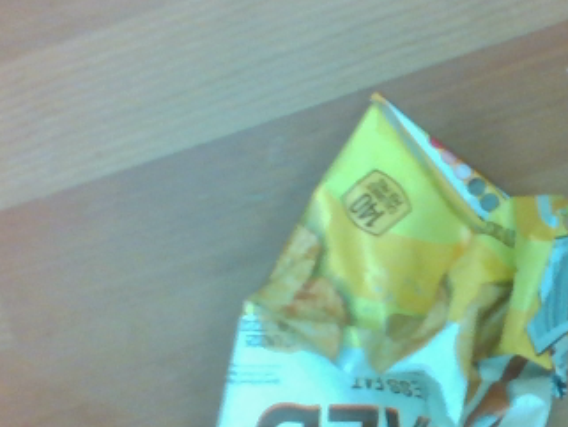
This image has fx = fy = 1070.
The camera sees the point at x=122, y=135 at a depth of 0.347 m.
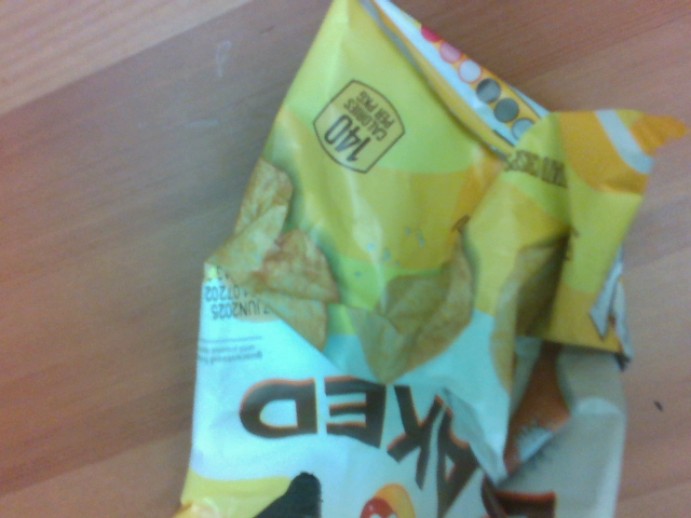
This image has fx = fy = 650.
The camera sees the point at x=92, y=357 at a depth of 0.184 m.
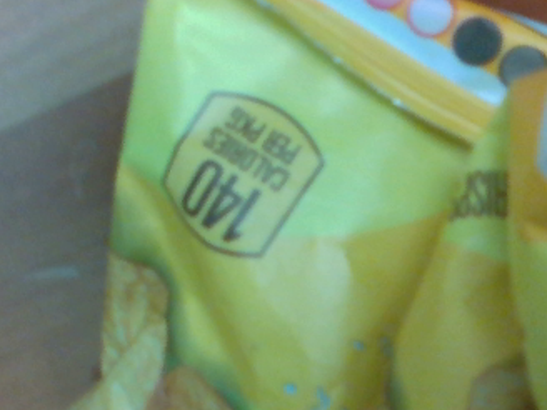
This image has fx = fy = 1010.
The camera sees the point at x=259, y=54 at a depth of 0.113 m.
